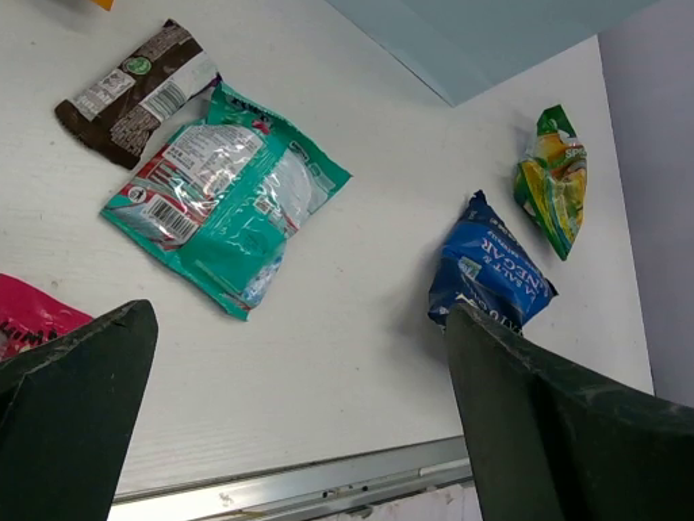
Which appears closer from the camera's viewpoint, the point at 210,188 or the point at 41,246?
the point at 41,246

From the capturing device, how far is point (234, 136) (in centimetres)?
38.8

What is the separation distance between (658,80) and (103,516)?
96.6 centimetres

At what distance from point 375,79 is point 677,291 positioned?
22.92 inches

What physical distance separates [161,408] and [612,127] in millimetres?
838

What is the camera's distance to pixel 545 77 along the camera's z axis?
2.434 ft

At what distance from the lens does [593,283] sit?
2.372 feet

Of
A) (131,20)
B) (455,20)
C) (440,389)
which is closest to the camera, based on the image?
(131,20)

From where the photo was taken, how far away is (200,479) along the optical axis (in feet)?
1.189

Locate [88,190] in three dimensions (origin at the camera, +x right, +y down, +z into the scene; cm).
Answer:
(-17.4, -4.7, 34.6)

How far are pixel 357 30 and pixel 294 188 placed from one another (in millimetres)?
217

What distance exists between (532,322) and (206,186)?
42.3cm

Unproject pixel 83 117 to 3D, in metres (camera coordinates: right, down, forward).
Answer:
(-0.174, -0.095, 0.339)

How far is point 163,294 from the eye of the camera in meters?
0.366

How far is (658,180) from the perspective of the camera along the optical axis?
83.5 cm

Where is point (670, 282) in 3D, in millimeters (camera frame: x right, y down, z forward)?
(482, 32, 815)

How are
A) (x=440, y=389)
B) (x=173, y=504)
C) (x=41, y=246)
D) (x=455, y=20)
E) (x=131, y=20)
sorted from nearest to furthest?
(x=41, y=246) → (x=173, y=504) → (x=131, y=20) → (x=455, y=20) → (x=440, y=389)

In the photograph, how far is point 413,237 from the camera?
53.0 centimetres

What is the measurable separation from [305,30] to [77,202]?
0.268m

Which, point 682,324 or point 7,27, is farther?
point 682,324

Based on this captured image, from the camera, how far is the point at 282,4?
475mm

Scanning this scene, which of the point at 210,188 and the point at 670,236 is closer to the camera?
the point at 210,188

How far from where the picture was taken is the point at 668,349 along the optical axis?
2.669ft
